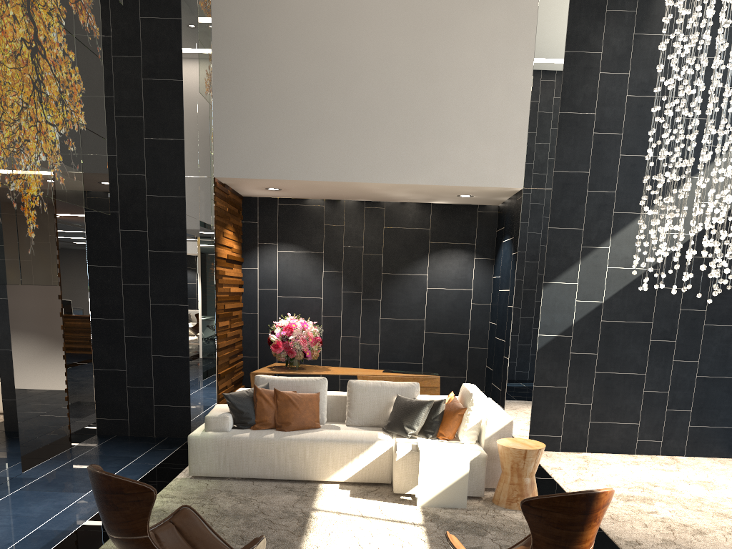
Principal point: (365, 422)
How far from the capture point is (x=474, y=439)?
5395mm

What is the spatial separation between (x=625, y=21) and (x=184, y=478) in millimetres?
6101

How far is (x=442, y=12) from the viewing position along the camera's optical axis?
19.9ft

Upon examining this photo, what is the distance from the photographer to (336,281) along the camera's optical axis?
25.8 feet

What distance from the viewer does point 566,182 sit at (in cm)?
636

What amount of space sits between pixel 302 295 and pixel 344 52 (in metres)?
2.77

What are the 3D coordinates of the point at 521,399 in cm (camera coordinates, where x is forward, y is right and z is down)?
(684, 172, -25)

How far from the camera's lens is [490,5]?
603 centimetres

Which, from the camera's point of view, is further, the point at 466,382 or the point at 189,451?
the point at 466,382

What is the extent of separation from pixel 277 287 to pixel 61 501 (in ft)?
13.3

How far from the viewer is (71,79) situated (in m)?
4.27

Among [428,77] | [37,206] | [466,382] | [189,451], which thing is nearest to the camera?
[37,206]

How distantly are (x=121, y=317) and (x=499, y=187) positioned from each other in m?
4.25

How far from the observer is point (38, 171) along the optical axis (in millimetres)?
3904

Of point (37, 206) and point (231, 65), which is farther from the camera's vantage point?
point (231, 65)

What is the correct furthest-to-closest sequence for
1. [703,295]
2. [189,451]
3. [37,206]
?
[703,295]
[189,451]
[37,206]

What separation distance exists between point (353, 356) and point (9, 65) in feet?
16.5

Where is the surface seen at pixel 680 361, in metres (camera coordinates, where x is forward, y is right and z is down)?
(6.72, 3.43, -0.67)

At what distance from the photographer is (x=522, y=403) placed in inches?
269

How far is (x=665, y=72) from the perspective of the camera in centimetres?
613

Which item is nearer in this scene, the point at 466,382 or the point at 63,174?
the point at 63,174

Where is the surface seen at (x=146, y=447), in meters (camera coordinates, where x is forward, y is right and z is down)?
(6.53, -2.33, 0.26)

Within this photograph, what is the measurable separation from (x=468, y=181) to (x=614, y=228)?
1607 millimetres
